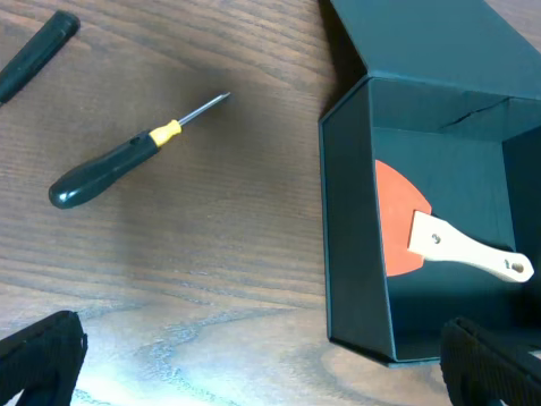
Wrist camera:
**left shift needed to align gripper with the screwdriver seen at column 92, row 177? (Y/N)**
Y

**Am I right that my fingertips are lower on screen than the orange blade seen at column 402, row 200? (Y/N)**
Y

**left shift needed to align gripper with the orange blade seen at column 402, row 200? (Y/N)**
N

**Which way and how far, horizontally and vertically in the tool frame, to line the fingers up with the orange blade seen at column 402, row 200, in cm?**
right 11.6 / down 6.0

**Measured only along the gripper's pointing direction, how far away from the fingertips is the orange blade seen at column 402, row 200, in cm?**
20.9

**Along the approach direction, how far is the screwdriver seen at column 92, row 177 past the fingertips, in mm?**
156

